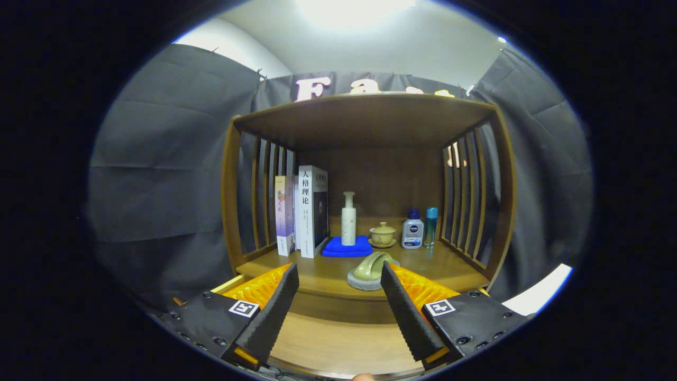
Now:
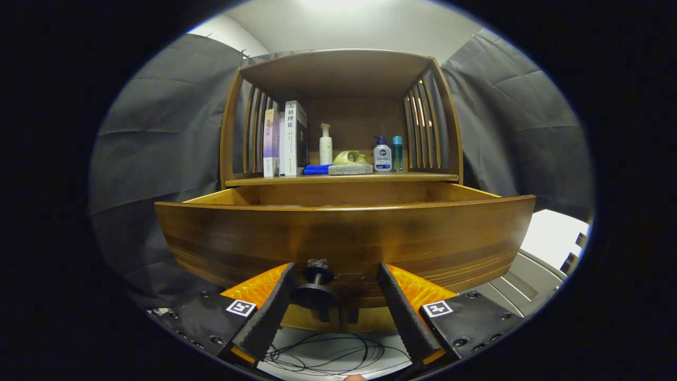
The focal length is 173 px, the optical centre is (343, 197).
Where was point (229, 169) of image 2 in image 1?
[238, 256]
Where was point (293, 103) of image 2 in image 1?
[308, 170]
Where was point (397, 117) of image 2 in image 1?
[434, 172]
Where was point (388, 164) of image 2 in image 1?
[418, 241]
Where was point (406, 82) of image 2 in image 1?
[452, 134]
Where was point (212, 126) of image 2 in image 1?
hidden
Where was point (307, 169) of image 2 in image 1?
[326, 250]
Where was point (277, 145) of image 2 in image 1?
[292, 220]
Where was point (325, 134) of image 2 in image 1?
[348, 205]
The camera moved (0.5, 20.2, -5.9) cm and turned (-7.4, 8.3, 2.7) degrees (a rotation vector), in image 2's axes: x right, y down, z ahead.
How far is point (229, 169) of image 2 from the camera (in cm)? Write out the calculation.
Match in image 1: (238, 256)
Lens distortion: too large to triangulate
Depth by eye: about 35.7 cm
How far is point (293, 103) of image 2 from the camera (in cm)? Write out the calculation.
Match in image 1: (308, 170)
Lens distortion: too large to triangulate
Depth by eye: about 44.3 cm
